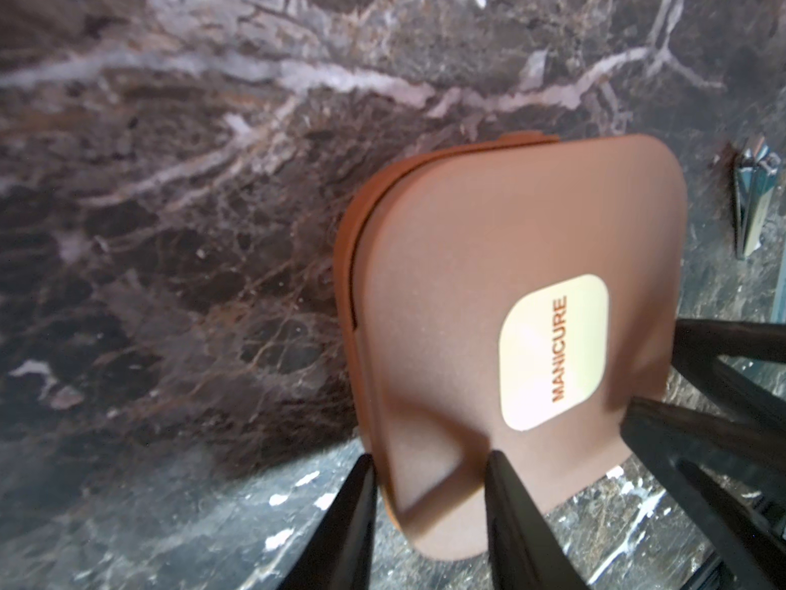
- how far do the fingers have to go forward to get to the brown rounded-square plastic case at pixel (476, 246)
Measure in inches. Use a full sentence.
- The fingertips would draw level with the brown rounded-square plastic case at pixel (476, 246) after a forward move of 0.4 inches.
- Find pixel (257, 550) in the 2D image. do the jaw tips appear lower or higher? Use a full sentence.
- The jaw tips are higher in the 2D image.
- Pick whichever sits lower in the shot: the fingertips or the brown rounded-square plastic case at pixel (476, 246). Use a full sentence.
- In the shot, the fingertips appear lower than the brown rounded-square plastic case at pixel (476, 246).
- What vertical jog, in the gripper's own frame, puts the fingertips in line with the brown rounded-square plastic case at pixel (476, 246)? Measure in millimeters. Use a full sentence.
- The up/down offset of the brown rounded-square plastic case at pixel (476, 246) from the tool axis, in the tool frame, is 59 millimeters up.
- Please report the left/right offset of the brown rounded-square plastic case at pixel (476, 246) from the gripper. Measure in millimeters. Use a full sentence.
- The left/right gap between the gripper fingers and the brown rounded-square plastic case at pixel (476, 246) measures 11 millimeters to the right.
